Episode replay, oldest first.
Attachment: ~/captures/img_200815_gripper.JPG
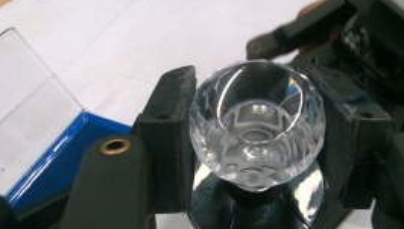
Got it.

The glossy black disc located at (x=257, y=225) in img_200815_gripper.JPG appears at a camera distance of 10.2 cm.
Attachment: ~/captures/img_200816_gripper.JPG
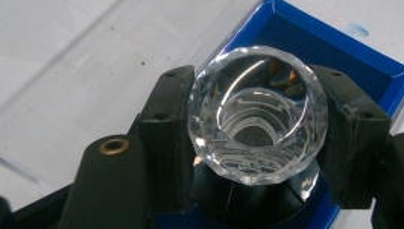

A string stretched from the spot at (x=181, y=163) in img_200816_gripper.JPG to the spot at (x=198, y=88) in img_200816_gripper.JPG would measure 2.1 cm.
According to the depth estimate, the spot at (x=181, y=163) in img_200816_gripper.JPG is 8.4 cm from the camera.
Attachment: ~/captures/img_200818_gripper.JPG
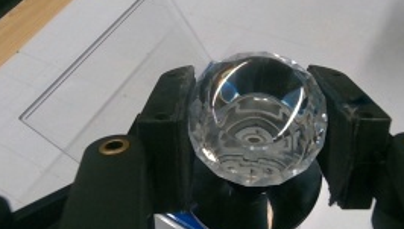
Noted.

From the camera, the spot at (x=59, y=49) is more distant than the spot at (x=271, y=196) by 26.7 cm.
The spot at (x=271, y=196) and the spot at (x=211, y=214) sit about 2.0 cm from each other.
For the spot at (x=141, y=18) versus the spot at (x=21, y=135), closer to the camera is the spot at (x=141, y=18).
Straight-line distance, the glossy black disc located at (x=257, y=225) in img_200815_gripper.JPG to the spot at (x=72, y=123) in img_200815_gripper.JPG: 22.3 cm.
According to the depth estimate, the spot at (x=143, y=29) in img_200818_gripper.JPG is 25.3 cm from the camera.
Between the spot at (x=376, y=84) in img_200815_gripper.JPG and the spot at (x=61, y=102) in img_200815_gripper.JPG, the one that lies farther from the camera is the spot at (x=61, y=102) in img_200815_gripper.JPG.
